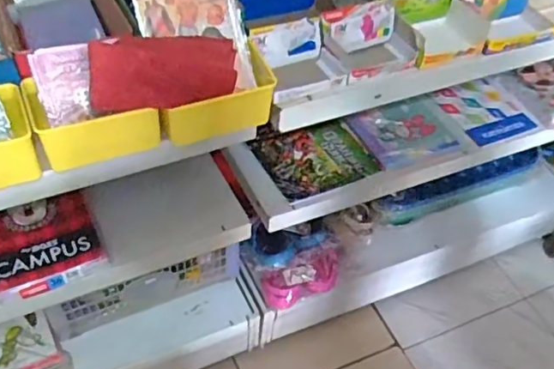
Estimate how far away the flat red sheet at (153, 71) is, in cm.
68.7
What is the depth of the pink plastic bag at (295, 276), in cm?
115.5
